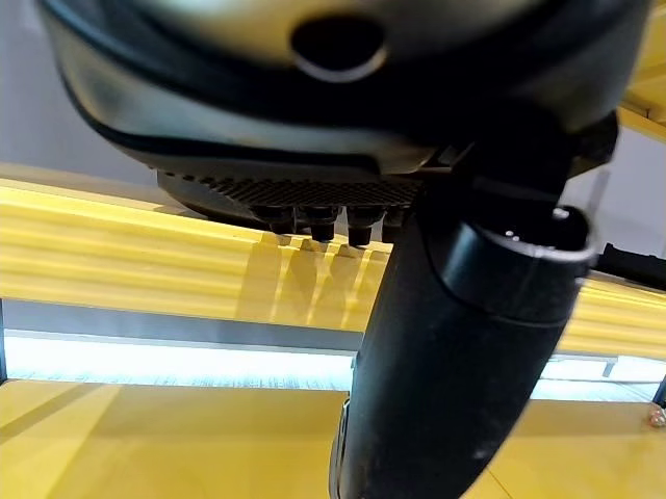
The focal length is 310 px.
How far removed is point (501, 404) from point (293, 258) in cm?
8.8

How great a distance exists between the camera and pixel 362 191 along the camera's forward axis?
75 mm

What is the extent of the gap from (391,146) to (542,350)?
0.052m

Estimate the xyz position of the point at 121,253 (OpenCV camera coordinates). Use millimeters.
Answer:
(-85, -3, 118)

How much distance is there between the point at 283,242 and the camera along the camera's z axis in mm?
130

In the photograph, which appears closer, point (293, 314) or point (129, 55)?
point (129, 55)

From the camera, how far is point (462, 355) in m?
0.067

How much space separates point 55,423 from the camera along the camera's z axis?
0.446 m

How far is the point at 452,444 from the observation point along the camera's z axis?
7.4 centimetres

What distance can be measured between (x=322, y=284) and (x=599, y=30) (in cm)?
10.9

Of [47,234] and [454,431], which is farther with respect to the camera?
[47,234]

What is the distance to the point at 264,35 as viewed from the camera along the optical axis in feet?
0.151

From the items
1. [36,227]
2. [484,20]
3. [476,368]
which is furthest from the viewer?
[36,227]

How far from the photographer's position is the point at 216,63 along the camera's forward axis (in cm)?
4.9

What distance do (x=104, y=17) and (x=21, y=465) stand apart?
58.3 centimetres

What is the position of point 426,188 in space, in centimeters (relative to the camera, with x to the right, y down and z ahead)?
(1.6, -1.5, 6.5)

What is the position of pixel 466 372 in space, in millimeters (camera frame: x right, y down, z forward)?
(25, 24, 68)

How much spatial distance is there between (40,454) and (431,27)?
2.005 feet

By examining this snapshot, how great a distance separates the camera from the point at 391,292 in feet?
0.244

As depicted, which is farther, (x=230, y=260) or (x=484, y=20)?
(x=230, y=260)

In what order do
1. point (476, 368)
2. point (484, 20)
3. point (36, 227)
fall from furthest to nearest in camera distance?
point (36, 227), point (476, 368), point (484, 20)

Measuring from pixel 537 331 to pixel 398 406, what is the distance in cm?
3.5

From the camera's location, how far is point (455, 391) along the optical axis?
70 millimetres
